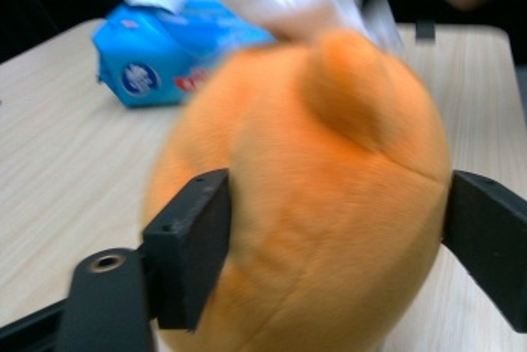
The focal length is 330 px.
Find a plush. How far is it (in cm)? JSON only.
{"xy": [311, 116], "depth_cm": 9.6}
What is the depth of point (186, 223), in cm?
6.5
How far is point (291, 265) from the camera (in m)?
0.089
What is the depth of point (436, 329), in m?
0.151
